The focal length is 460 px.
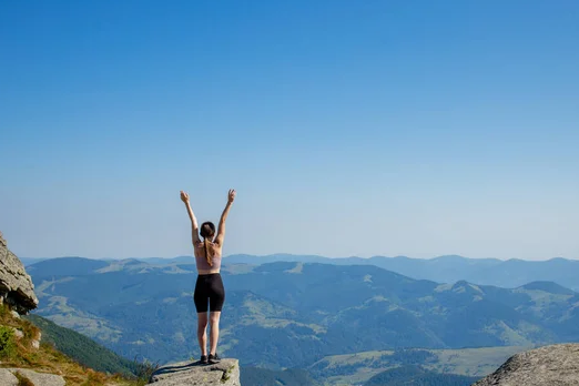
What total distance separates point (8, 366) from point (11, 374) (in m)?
1.84

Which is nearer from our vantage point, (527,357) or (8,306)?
(527,357)

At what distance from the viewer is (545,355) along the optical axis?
12.4 meters

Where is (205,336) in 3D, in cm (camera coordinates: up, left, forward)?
(-460, 267, 1475)

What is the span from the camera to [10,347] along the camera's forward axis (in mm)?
18995

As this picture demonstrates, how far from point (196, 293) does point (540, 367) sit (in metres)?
9.75

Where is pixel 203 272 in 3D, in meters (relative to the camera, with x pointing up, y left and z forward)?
(-2.43, 2.62, 14.16)

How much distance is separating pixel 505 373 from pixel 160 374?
10187mm

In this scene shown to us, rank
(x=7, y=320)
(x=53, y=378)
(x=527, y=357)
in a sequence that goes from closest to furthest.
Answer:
(x=527, y=357) < (x=53, y=378) < (x=7, y=320)

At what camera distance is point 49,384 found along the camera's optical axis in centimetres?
1635

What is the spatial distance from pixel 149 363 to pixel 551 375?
17748 millimetres

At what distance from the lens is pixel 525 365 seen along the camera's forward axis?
12.0 meters

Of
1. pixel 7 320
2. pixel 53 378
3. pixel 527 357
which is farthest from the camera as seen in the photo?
pixel 7 320

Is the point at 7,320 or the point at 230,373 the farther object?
the point at 7,320

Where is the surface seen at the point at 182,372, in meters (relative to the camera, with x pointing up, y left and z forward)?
(-5.54, 3.30, 14.25)

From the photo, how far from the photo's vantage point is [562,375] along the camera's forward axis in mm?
10780

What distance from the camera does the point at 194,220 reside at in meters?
14.6

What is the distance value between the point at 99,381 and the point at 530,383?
1646 cm

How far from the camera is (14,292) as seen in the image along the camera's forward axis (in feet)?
81.5

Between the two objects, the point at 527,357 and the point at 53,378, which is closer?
the point at 527,357

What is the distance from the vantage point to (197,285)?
1419cm

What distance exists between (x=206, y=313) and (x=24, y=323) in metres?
14.0

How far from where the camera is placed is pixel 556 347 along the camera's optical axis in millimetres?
13067
